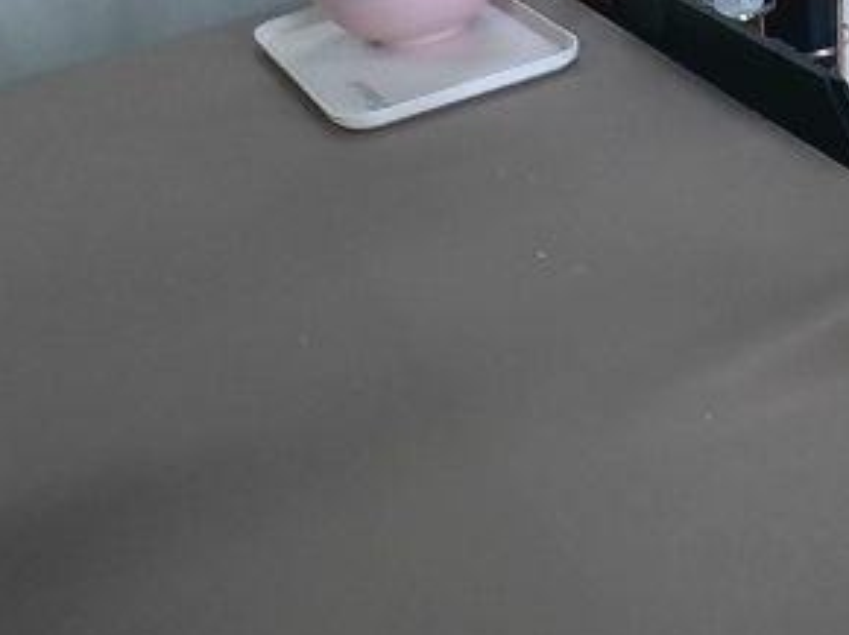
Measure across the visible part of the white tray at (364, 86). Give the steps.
Physical span ≈ 25.7 cm
Edges: (285, 71), (574, 49)
Apparent span = √((574 - 285)² + (71 - 49)²) = 290 px
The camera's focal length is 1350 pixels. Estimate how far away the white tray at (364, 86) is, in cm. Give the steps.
Distance = focal length × physical span / apparent span = 1350 × 25.7 / 290 = 119.6 cm
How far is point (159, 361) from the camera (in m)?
0.833
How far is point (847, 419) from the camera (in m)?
0.687
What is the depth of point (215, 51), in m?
1.288
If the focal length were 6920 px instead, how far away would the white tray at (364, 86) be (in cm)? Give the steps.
Distance = focal length × physical span / apparent span = 6920 × 25.7 / 290 = 613.3 cm
